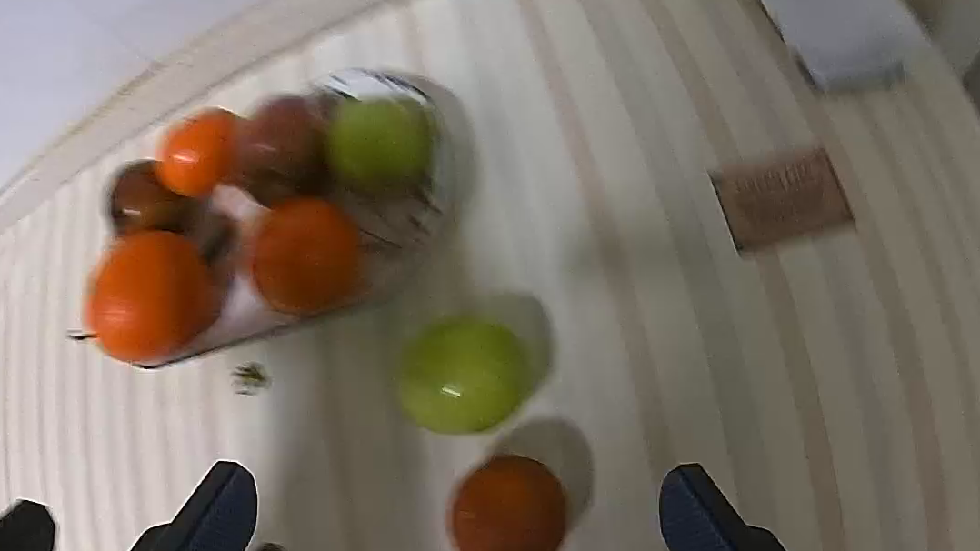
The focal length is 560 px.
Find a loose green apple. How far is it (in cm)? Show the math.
Position in the image: (463, 374)
Edges: (424, 428), (505, 324)
Size in pixels = sqrt((505 - 424)**2 + (428 - 324)**2) = 132 px
Actual size ~ 6.0 cm
Depth = focal length * actual size / size in pixels = 560 * 6.0 / 132 = 25.5 cm
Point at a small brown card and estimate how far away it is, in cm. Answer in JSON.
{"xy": [784, 199], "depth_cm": 25.5}
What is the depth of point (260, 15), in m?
0.343
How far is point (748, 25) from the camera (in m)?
0.278
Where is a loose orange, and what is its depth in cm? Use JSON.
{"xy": [508, 515], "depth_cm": 22.3}
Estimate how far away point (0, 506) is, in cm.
40.1
